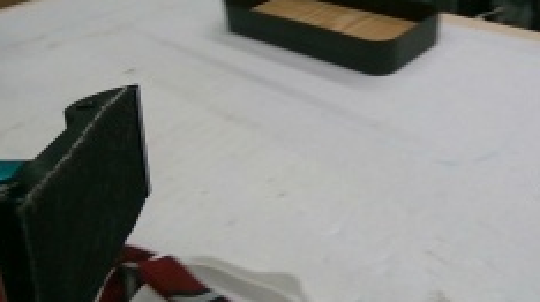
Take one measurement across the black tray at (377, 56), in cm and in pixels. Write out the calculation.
Physical span ≈ 19.4 cm
Edges: (228, 8), (432, 44)
Span in pixels = sqrt((432 - 228)^2 + (44 - 8)^2) = 207 px
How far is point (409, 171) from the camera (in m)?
0.29
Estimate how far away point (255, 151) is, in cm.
31.8
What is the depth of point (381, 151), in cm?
30.8
